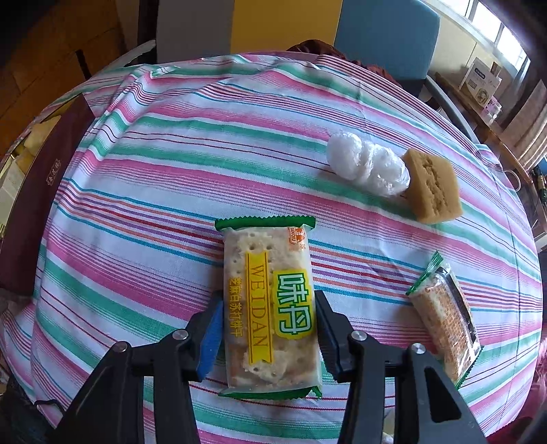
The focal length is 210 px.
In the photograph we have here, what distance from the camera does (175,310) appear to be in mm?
116

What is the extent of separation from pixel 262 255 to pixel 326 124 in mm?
171

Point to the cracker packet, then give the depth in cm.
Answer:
(269, 303), 10.2 cm

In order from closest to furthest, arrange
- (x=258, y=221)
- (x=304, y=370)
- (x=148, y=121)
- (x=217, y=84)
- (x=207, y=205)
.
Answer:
(x=304, y=370), (x=258, y=221), (x=207, y=205), (x=148, y=121), (x=217, y=84)

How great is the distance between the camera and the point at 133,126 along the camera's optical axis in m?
0.176

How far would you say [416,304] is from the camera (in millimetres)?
119

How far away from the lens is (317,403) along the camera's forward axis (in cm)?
9.8

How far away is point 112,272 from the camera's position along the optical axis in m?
0.119

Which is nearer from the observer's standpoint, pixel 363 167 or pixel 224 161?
pixel 363 167

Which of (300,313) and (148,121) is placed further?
(148,121)

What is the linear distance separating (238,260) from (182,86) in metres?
0.266

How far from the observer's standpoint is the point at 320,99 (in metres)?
0.217

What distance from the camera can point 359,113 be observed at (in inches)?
8.43

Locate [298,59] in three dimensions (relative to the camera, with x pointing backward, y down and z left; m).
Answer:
(-0.251, -0.296, -0.049)

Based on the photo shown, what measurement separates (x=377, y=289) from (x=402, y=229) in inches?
2.49

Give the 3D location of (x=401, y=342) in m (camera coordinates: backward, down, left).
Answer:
(-0.116, 0.075, -0.096)

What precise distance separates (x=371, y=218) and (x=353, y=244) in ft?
0.105

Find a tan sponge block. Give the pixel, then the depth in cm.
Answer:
(432,186), 14.2 cm

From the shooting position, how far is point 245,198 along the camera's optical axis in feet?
0.498
